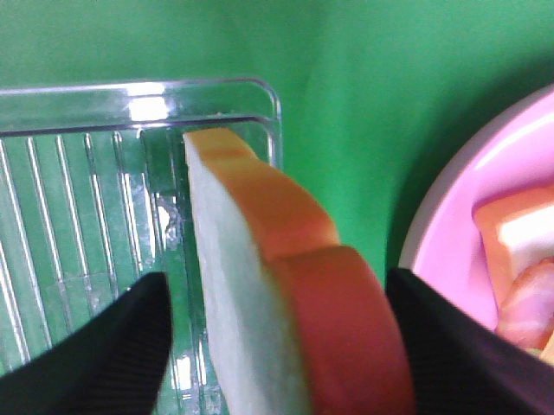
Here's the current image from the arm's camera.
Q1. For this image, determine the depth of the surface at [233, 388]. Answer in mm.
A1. Somewhere near 147 millimetres.

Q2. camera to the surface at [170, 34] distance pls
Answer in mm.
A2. About 171 millimetres.

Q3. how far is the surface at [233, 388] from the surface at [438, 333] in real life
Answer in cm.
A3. It's about 8.6 centimetres.

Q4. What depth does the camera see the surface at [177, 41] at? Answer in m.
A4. About 0.173 metres.

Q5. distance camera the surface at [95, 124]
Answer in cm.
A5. The surface at [95, 124] sits about 17.6 centimetres away.

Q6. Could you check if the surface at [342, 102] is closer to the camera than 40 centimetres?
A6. yes

